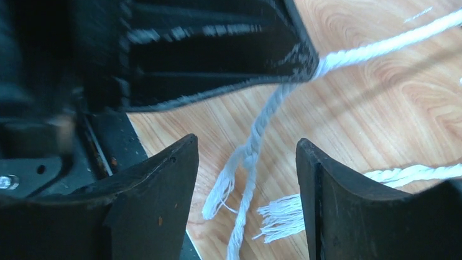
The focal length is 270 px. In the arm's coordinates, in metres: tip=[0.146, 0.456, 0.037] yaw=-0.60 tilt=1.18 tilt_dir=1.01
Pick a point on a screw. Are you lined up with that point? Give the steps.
Screw: at (12, 182)
Going straight down, the gripper lands at: (253, 148)
Error right in the image ≈ -0.164 m
Error up in the image ≈ -0.021 m
Image right, in the arm's axes = (cos(yaw), sin(yaw)) = (cos(-0.60), sin(-0.60)) = (0.825, -0.565)
Image up, in the arm's axes = (-sin(yaw), cos(yaw)) = (0.565, 0.825)
Move = error right × image right + error up × image up = -0.164 × (0.825, -0.565) + (-0.021) × (0.565, 0.825) = (-0.147, 0.075) m
New position = tip + move = (0.146, 0.456) + (-0.147, 0.075) = (-0.001, 0.531) m
Distance to move = √((-0.147)² + 0.075²) = 0.165 m
Lined up (within 0.02 m)? 0.165 ≥ 0.02, so no
